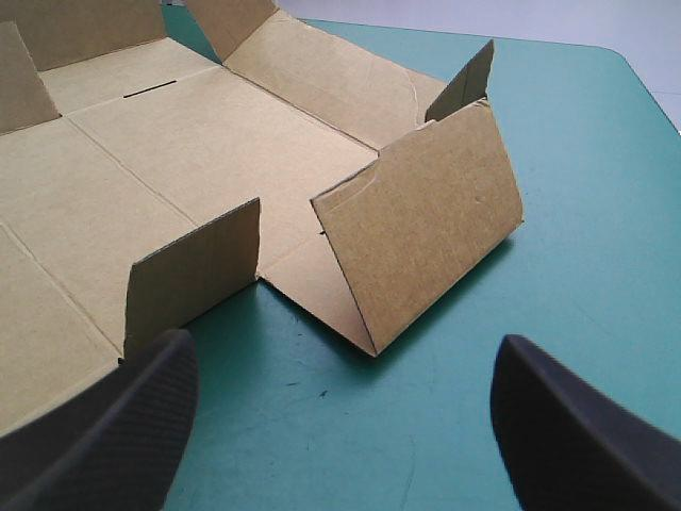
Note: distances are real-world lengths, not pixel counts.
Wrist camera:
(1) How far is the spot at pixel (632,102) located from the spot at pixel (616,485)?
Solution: Roughly 25.1 in.
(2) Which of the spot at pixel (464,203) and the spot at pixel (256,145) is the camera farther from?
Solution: The spot at pixel (256,145).
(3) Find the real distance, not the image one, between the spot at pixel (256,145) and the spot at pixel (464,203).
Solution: Roughly 8.2 in.
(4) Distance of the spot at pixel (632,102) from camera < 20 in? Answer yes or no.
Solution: No.
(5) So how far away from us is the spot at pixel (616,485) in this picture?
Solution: Roughly 2.8 in.
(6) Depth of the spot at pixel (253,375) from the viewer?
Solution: Roughly 11.9 in.
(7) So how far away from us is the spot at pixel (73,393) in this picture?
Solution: Roughly 11.2 in.
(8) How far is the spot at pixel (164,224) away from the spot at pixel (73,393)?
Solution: Roughly 5.5 in.
